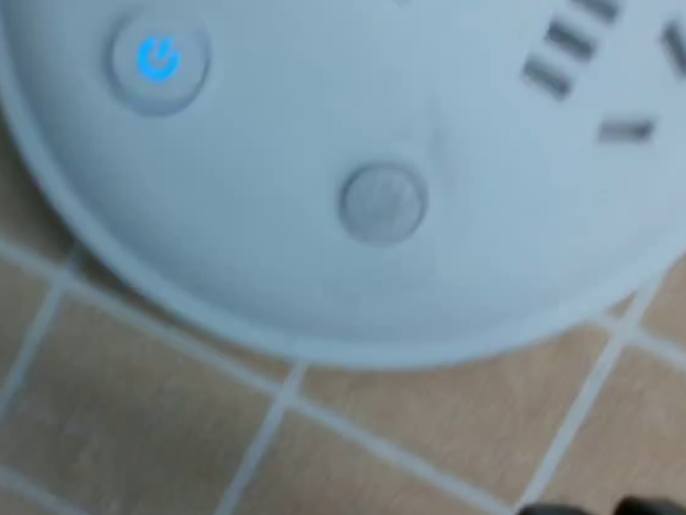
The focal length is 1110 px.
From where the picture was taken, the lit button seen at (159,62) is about 174 mm away.
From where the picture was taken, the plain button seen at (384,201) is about 179 mm away.
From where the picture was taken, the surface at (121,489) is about 211 mm away.
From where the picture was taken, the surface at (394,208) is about 179 mm away.
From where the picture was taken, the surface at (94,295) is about 208 mm away.
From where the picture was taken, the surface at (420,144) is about 179 mm away.
